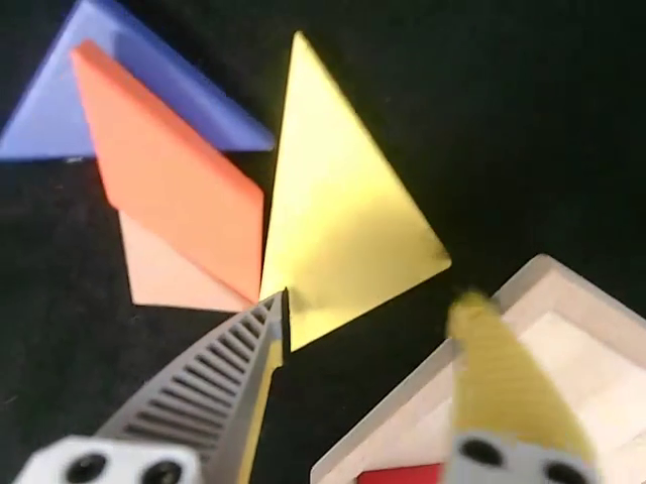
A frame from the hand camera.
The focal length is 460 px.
Distance of point (623, 196) from camera < 0.08 m? Yes or no? no
Distance between the blue triangle seen at (61, 121) and the yellow triangle seen at (343, 232) please roughly 0.072 m
Check whether the distance from the camera to the yellow triangle seen at (343, 232) is below 0.05 m. Yes or no? no
How distant is point (51, 227) from the peach triangle seen at (163, 277)? roughly 0.032 m
Estimate the camera's range to the orange parallelogram seen at (173, 182). roughly 0.109 m
